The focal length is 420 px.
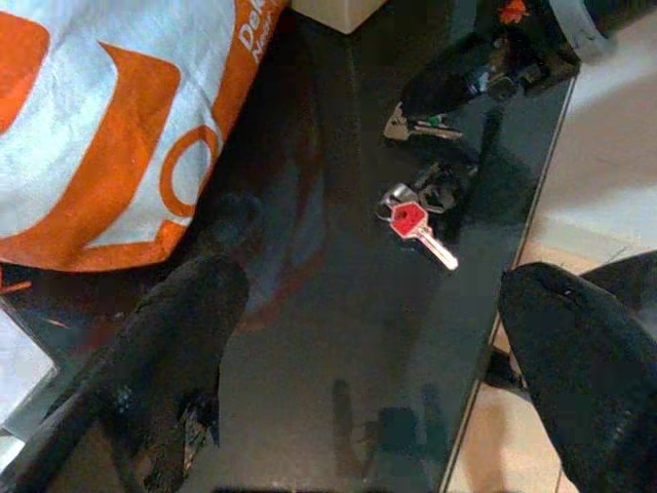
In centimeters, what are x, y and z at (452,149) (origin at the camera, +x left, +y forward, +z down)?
(-8.3, 29.0, -6.7)

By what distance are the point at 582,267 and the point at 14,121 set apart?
2.870 ft

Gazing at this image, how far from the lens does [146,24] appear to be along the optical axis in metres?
0.196

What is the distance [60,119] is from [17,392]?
17.8 centimetres

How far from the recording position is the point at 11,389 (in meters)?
0.254

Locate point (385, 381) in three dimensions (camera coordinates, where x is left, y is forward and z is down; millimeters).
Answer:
(-31, 243, 79)

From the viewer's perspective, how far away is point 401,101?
0.296 m

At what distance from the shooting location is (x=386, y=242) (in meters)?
0.271

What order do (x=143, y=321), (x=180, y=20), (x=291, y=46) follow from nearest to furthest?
(x=143, y=321) → (x=180, y=20) → (x=291, y=46)

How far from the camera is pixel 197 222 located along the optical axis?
11.45 inches

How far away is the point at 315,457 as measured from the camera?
0.232 m

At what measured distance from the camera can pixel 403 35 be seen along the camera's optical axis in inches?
13.14

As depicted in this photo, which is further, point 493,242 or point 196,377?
point 493,242

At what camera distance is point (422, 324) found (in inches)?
9.93

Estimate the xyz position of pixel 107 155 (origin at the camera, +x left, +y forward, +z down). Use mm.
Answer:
(110, 203, -44)

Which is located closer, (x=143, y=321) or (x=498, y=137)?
(x=143, y=321)

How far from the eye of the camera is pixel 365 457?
23.0cm

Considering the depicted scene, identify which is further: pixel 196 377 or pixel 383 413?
pixel 383 413

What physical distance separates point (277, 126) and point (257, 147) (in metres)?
0.023

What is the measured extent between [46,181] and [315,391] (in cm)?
17.5

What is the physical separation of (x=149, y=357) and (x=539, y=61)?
0.225 m

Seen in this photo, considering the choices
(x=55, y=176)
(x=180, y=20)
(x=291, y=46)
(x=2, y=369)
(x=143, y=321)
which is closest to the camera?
(x=143, y=321)

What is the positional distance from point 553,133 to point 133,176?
270 millimetres
